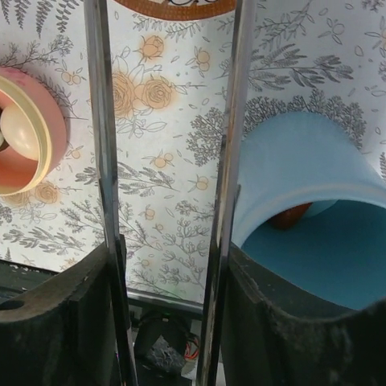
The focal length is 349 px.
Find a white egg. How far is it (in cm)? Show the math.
Pixel: (20, 127)
Edges: (3, 110), (39, 158)
Size in the image = sqrt((39 - 3)^2 + (158 - 110)^2) = 60 px
Real size ≈ 5.1 cm
Depth = focal length * real size / size in the image = 349 * 5.1 / 60 = 29.7 cm
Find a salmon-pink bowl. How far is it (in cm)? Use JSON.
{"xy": [56, 128], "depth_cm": 32.2}
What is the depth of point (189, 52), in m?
0.29
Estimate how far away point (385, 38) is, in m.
0.26
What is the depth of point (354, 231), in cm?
27.4
